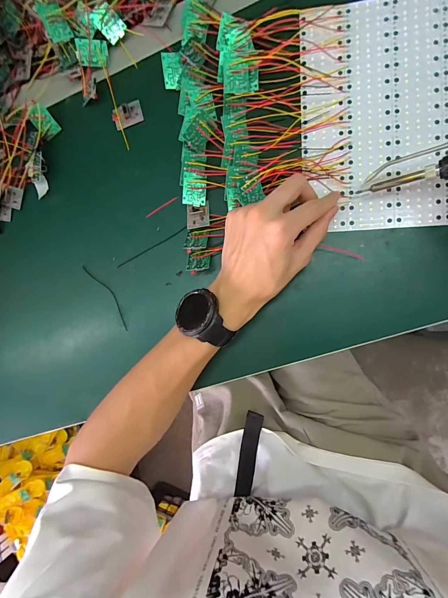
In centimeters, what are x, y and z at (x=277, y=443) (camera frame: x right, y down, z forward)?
(7.7, 20.7, 42.5)

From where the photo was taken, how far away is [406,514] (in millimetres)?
358

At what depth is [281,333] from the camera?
0.338 m

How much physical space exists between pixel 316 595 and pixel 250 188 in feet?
1.263

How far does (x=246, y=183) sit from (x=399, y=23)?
0.226 metres

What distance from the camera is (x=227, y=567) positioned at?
268mm

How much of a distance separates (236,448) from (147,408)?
21.0cm

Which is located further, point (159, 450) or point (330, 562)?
point (159, 450)

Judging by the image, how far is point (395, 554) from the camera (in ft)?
0.907

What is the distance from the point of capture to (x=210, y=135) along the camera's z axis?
13.23 inches

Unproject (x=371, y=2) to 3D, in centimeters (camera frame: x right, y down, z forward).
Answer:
(15.5, -31.0, 31.8)

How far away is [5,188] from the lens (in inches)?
15.26

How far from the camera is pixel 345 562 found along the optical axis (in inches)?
10.89

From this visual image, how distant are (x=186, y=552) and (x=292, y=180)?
39.4cm

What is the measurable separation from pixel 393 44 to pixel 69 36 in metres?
0.366

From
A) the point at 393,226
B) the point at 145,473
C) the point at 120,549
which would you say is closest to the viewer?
the point at 120,549

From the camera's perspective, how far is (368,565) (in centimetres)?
26.6

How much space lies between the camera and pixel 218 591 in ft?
0.804

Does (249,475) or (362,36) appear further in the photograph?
(249,475)

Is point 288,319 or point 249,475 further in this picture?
point 249,475

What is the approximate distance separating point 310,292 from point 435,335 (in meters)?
0.857

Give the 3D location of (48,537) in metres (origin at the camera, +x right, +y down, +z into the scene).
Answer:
(-0.147, 0.201, 0.250)

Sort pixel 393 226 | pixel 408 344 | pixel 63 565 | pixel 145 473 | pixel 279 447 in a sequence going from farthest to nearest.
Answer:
pixel 145 473, pixel 408 344, pixel 279 447, pixel 393 226, pixel 63 565
